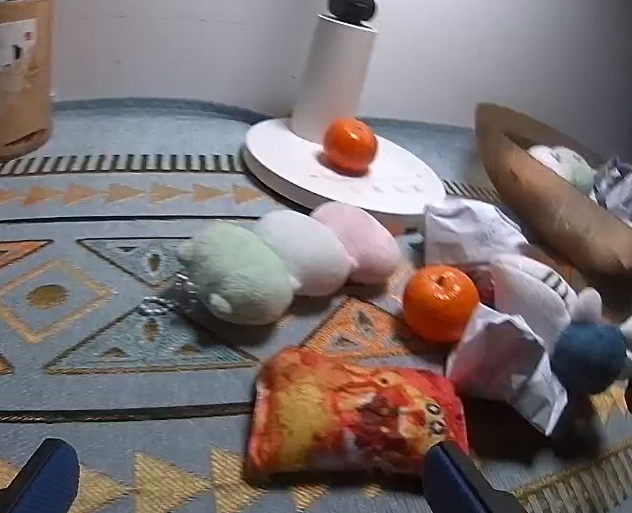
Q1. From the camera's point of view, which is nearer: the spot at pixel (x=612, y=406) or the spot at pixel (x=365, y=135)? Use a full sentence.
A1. Of the spot at pixel (x=365, y=135) and the spot at pixel (x=612, y=406), the one nearer the lens is the spot at pixel (x=612, y=406).

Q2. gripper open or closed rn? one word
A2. Open

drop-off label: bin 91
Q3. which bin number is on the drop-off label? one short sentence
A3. The drop-off label says bin 91.

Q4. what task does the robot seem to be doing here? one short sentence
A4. It looks like it's picking up or sorting items on a cluttered table.

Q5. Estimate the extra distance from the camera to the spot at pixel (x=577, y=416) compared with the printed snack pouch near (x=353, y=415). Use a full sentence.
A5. Taking the printed snack pouch near (x=353, y=415) as the reference, the spot at pixel (x=577, y=416) is farther away by 0.060 m.

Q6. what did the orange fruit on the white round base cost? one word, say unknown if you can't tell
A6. Unknown

